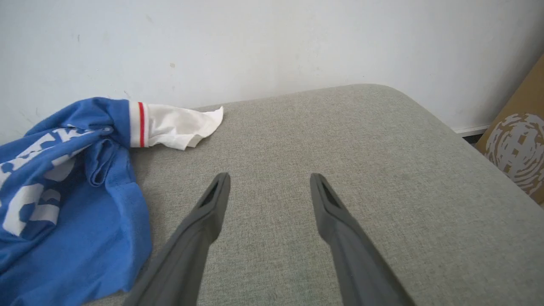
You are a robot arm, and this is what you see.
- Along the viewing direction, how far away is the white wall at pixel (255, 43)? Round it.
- I'd say 42 cm.
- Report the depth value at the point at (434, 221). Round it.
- Close to 19 cm.
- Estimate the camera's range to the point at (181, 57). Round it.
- It's roughly 42 cm from the lens.
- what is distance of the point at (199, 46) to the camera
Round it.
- Around 42 cm.
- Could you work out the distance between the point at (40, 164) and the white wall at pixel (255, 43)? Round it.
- Approximately 38 cm.
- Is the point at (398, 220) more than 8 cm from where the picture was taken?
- yes
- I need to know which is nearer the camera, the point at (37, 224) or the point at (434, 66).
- The point at (37, 224) sits closer.
